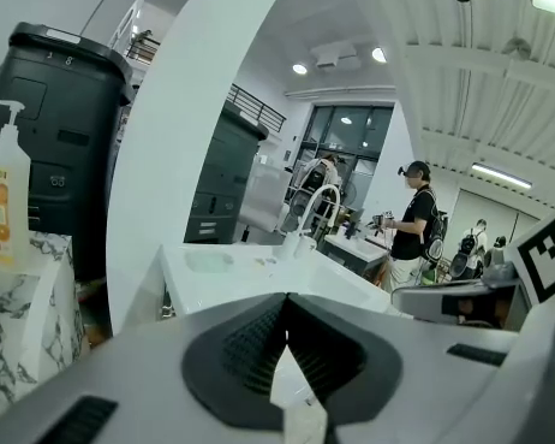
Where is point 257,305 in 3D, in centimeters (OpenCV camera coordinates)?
(-1.1, 4.5, 9.4)

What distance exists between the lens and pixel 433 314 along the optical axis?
0.131m

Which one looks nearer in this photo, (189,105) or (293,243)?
(189,105)

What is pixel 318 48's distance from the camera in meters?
3.819

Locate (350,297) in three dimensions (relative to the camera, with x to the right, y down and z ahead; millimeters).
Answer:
(282, 301, 662)

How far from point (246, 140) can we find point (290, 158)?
6305 mm

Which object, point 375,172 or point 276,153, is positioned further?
point 276,153

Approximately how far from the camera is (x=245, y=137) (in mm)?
895

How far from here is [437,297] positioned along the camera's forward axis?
0.428ft

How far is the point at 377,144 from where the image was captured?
4882 millimetres

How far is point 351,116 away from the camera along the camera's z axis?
5432 millimetres

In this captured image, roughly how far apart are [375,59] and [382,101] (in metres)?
1.307

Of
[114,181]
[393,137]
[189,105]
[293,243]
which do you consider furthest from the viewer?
[393,137]

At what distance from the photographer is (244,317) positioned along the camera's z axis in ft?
0.266

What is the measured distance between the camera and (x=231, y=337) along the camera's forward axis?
0.217ft

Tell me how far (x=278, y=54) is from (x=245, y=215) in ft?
20.387

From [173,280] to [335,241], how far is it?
131.8cm

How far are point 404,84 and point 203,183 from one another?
2.449 m

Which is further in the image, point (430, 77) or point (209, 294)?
point (430, 77)

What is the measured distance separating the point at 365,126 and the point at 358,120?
36.9 centimetres

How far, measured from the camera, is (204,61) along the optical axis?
0.339m

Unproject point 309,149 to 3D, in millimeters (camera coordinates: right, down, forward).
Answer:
(1233, -2787, 6611)

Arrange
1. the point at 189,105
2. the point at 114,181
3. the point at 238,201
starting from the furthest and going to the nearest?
the point at 238,201 > the point at 189,105 > the point at 114,181
